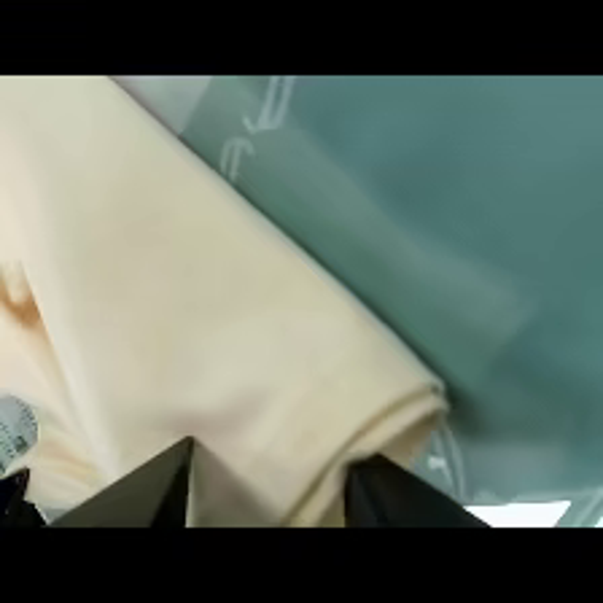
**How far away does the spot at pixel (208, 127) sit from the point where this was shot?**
19.7 cm.

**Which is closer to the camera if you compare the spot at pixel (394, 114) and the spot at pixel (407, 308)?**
The spot at pixel (394, 114).

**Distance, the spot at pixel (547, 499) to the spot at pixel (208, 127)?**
14.8 cm.

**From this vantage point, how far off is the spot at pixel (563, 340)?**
14.2 cm.

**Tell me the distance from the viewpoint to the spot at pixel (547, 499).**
16.7 cm.

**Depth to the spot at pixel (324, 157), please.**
16.8 cm.

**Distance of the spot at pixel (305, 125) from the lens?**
16.7 cm.

